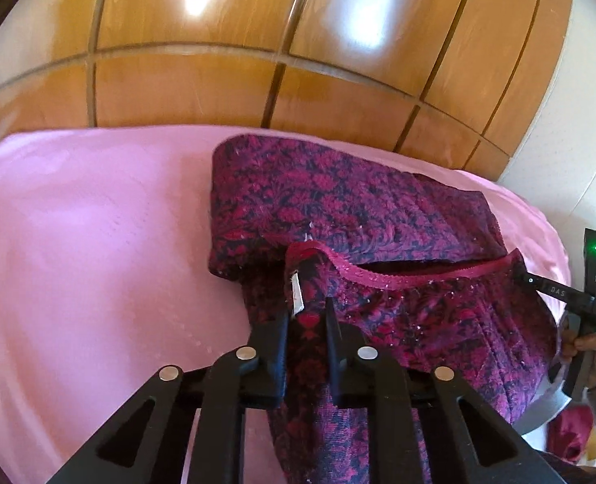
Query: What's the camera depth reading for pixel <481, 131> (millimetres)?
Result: about 674 millimetres
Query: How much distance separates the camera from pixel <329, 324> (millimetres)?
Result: about 98 millimetres
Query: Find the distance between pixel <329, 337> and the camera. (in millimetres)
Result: about 91 millimetres
